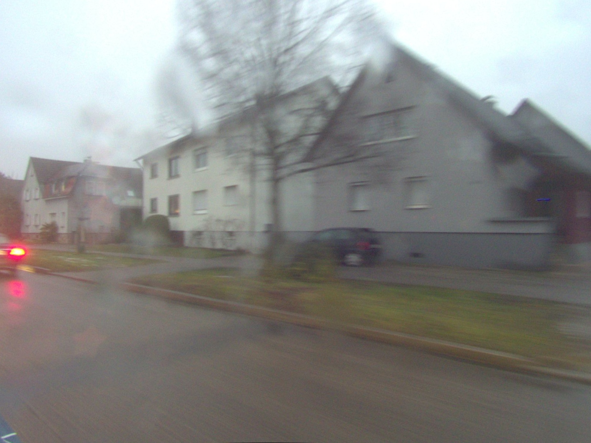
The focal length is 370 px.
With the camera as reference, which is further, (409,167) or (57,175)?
(57,175)

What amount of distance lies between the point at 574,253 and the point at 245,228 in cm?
1427

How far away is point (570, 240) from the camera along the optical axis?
14559 mm

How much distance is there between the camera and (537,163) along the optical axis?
15316 mm

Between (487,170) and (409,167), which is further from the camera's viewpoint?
(409,167)

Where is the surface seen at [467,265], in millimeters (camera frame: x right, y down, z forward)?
(5998, 1517, 13354)

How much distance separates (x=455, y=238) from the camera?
13637mm

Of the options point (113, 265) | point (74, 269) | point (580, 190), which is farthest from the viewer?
point (580, 190)

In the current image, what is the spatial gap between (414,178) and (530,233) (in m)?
4.23

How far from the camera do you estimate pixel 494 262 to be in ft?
42.3

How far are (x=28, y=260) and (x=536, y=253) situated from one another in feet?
52.7

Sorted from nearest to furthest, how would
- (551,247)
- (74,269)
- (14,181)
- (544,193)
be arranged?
1. (551,247)
2. (74,269)
3. (544,193)
4. (14,181)

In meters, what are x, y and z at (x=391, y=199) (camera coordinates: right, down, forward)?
(3.84, -0.85, 15.10)

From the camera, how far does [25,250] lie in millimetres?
11045

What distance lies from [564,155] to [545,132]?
13.7 metres

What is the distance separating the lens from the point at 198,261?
51.9 ft

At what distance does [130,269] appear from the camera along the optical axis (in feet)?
43.0

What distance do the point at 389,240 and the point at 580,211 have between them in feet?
23.7

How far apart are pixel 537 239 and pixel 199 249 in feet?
54.8

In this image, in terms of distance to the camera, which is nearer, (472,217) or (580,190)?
(472,217)

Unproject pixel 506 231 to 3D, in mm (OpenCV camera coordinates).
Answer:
(6953, 318, 12669)

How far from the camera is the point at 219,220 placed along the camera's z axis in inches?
857

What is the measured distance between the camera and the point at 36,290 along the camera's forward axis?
875cm
